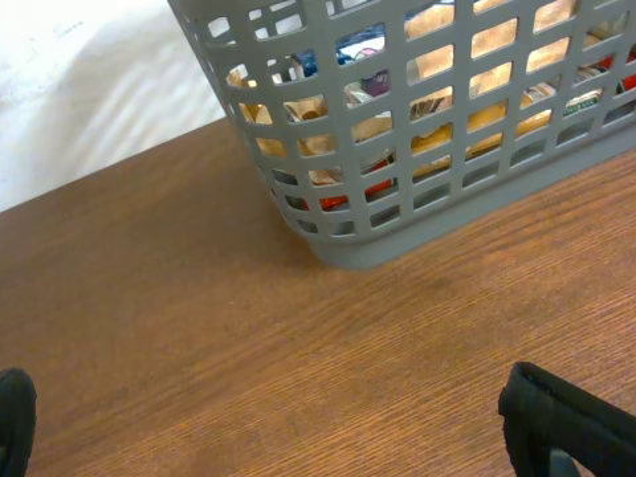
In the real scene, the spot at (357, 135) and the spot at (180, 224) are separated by 24.6 centimetres, point to point.
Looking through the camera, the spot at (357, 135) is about 24.8 centimetres away.
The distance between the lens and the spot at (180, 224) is 42.8 centimetres.
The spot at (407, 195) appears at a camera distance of 28.3 centimetres.
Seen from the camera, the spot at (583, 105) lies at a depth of 29.8 centimetres.
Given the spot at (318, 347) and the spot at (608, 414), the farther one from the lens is the spot at (318, 347).
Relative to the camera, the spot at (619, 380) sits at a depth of 22.9 centimetres.
